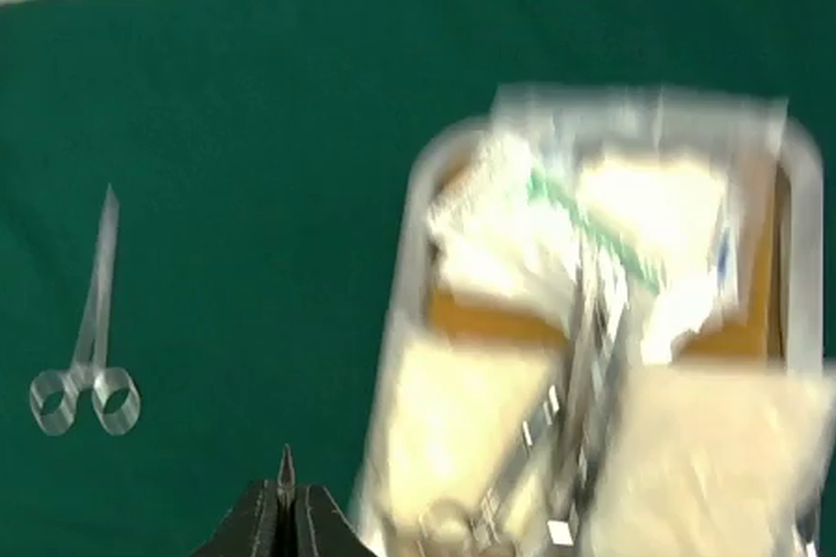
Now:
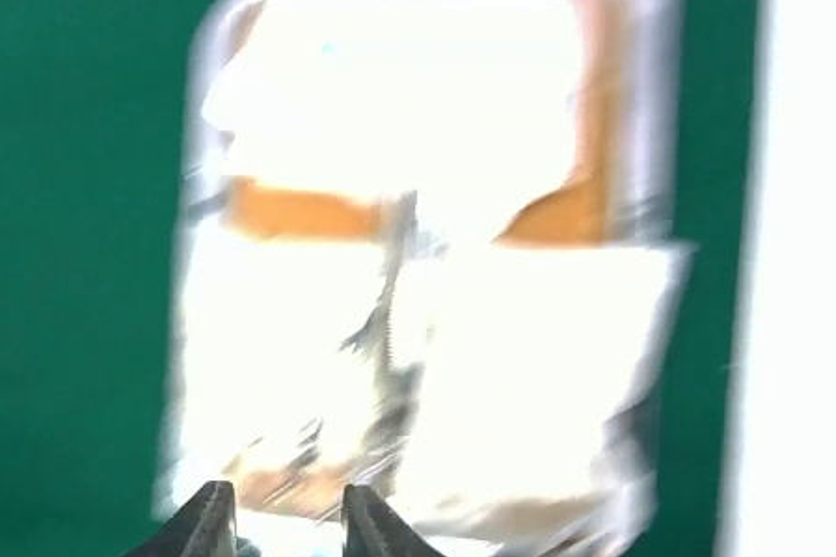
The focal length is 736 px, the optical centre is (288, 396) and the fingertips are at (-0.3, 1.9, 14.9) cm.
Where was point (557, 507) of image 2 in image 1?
out of view
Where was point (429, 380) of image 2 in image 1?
[607, 473]
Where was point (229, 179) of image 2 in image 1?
[432, 289]
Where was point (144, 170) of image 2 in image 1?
[356, 278]
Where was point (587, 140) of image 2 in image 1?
[749, 287]
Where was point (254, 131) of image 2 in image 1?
[463, 250]
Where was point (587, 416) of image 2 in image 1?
[754, 514]
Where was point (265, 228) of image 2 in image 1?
[464, 333]
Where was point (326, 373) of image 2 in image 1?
[509, 461]
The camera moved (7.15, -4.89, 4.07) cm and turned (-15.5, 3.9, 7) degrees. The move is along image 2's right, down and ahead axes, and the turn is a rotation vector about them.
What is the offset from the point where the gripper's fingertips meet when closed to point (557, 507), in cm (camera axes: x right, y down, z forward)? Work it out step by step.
Match in image 1: out of view, so can't triangulate
Depth ~ 27.3 cm
Right of the camera = (x - centre x) * depth / focal length = (557 - 288) * 27.3 / 736 = 10.0 cm
Down from the camera = (y - centre y) * depth / focal length = (507 - 396) * 27.3 / 736 = 4.1 cm
From the fingertips = (right, down, depth) - fingertips = (10.0, 4.1, 27.3) - (-0.3, 1.9, 14.9) = (10.3, 2.2, 12.4) cm
Between the fingers? no
